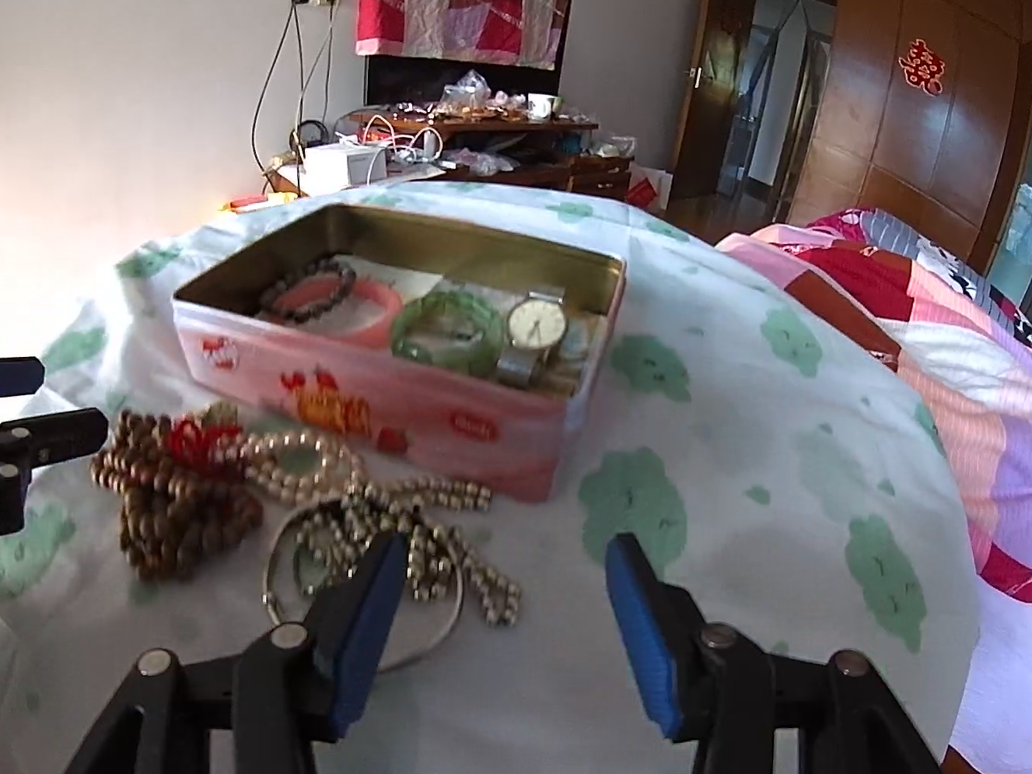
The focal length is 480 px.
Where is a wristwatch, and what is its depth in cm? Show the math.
Pixel: (538, 318)
Edges: (506, 331), (560, 342)
Apparent size = √((560 − 506)² + (342 − 331)²) = 55 px
True size ≈ 2.7 cm
Distance = focal length × true size / apparent size = 480 × 2.7 / 55 = 23.6 cm
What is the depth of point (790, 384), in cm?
24.3
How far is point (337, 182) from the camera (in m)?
1.066
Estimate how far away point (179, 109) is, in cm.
93.1
